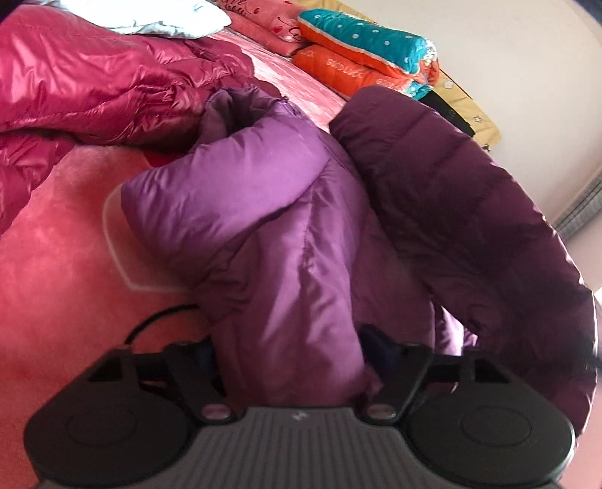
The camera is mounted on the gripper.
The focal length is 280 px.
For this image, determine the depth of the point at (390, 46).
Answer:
78.9 cm
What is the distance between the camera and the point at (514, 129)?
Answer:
116.3 cm
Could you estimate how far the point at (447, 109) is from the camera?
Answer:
106.9 cm
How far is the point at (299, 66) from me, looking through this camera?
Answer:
104.6 cm
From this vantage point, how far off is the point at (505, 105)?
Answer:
111.8 cm
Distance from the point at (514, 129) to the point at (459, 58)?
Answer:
53.7 cm
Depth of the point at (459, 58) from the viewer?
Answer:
109.9 cm
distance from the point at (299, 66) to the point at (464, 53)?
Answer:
102.7 cm
